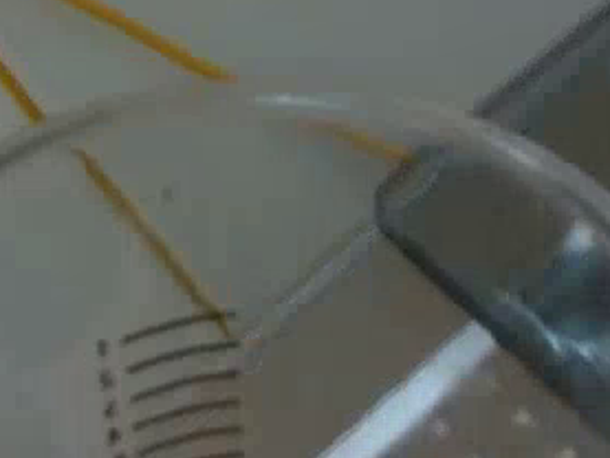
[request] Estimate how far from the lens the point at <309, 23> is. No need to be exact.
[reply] 105 centimetres.
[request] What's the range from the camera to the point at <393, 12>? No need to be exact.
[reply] 108 centimetres.
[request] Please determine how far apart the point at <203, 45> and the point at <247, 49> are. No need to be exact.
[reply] 4 centimetres.
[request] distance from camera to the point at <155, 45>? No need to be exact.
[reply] 98 centimetres.
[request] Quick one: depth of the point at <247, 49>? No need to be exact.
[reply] 103 centimetres.
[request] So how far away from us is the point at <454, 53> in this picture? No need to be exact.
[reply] 111 centimetres.
